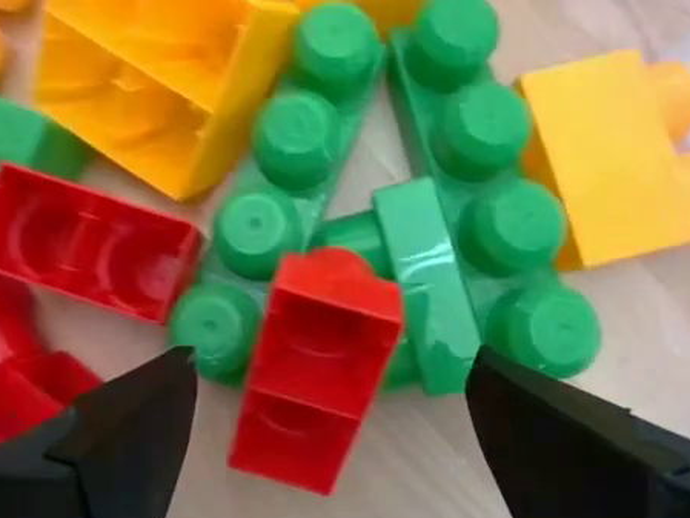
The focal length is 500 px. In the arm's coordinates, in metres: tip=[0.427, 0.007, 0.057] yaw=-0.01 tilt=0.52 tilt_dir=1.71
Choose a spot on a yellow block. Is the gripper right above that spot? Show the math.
Yellow block: pixel (647, 197)
Going straight down, the gripper lands at: (336, 362)
Offset right in the image: about 0.093 m
Offset up in the image: about 0.049 m
Image right, in the arm's axes = (cos(yaw), sin(yaw)) = (cos(-0.01), sin(-0.01)) = (1.000, -0.010)
Image up, in the arm's axes = (-sin(yaw), cos(yaw)) = (0.010, 1.000)
Move = offset right * image right + offset up * image up = 0.093 * (1.000, -0.010) + 0.049 * (0.010, 1.000) = (0.093, 0.048) m
New position = tip + move = (0.427, 0.007) + (0.093, 0.048) = (0.520, 0.055) m
Distance to move = sqrt(0.093^2 + 0.048^2) = 0.105 m
Lined up (within 0.02 m)? 0.105 >= 0.02, so no
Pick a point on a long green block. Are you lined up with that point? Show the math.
Long green block: pixel (309, 122)
Going straight down, the gripper lands at: (336, 362)
Offset right in the image: about -0.008 m
Offset up in the image: about 0.074 m
Image right, in the arm's axes = (cos(yaw), sin(yaw)) = (cos(-0.01), sin(-0.01)) = (1.000, -0.010)
Image up, in the arm's axes = (-sin(yaw), cos(yaw)) = (0.010, 1.000)
Move = offset right * image right + offset up * image up = -0.008 * (1.000, -0.010) + 0.074 * (0.010, 1.000) = (-0.007, 0.074) m
New position = tip + move = (0.427, 0.007) + (-0.007, 0.074) = (0.420, 0.081) m
Distance to move = sqrt((-0.007)^2 + 0.074^2) = 0.074 m
Lined up (within 0.02 m)? 0.074 >= 0.02, so no
